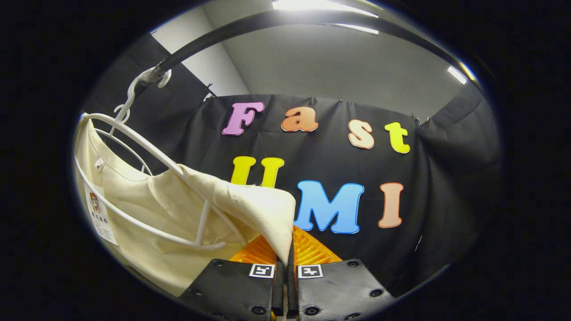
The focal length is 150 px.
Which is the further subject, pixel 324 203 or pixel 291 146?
pixel 291 146

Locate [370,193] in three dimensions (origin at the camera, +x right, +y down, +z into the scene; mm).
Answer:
(432, 173, 634)

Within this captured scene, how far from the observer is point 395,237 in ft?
1.680

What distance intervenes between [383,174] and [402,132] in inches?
16.99

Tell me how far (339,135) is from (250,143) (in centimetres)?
53.8

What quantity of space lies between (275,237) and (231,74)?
9.129 ft

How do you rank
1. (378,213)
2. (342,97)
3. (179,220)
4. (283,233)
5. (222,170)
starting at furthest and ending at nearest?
(342,97) → (222,170) → (378,213) → (179,220) → (283,233)

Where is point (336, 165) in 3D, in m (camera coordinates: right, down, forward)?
(0.261, 0.008, 0.721)

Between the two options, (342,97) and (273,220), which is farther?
(342,97)

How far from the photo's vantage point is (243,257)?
0.258 feet

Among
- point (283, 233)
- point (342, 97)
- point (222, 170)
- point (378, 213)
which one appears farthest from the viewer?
point (342, 97)

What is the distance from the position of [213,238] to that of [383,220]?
0.772m

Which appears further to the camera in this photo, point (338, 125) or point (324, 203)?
point (338, 125)

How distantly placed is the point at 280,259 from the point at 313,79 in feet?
7.976

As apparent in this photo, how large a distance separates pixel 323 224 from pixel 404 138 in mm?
839

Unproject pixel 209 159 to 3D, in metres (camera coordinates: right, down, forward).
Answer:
(-0.493, -0.032, 0.821)

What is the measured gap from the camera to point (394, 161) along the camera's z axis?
67.9 centimetres

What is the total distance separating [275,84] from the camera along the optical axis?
2.189 m

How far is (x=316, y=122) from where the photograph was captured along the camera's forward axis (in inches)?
33.39

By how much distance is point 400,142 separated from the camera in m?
0.713

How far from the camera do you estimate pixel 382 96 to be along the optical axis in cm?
161.6

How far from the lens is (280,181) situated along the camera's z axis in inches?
28.42

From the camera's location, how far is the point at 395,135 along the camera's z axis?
740 millimetres
